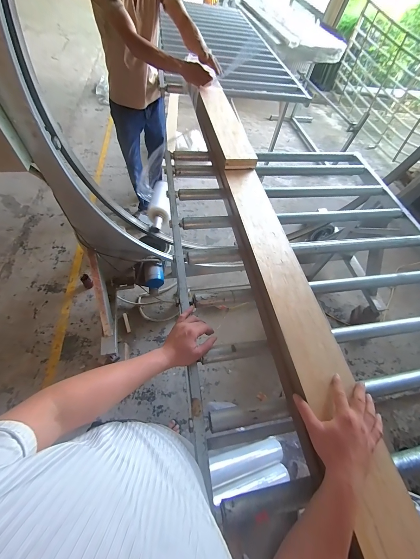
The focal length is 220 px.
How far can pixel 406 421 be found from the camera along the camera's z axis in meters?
1.42

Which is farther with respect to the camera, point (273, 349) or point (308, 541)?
point (273, 349)

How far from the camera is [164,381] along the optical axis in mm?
1379

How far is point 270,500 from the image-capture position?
0.42 metres

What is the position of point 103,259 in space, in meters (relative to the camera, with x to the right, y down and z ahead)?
(-0.572, -0.108, 1.190)

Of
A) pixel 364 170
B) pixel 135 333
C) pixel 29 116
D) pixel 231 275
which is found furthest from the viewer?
pixel 231 275

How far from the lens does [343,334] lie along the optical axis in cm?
60.6

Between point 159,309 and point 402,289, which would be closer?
point 159,309

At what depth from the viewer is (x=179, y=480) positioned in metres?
0.31

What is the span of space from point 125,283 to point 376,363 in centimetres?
185.9

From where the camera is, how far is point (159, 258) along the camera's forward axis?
1340 millimetres

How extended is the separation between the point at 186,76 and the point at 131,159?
2.271 feet

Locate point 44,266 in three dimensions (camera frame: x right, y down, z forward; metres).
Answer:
(-1.293, -0.101, 1.738)

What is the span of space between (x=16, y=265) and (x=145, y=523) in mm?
2134

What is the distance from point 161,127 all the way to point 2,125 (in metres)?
1.35

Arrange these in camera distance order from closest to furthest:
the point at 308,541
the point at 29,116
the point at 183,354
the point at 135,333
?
the point at 308,541, the point at 183,354, the point at 29,116, the point at 135,333

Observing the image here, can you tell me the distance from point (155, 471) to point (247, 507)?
0.771ft

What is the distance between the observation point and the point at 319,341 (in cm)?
50.5

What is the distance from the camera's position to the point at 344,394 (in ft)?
1.37

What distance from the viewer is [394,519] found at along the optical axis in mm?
355

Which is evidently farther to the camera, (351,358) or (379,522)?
(351,358)

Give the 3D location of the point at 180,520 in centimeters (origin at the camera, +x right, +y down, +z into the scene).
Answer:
(-3.2, 26.5, 24.3)

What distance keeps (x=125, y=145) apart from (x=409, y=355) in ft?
8.45
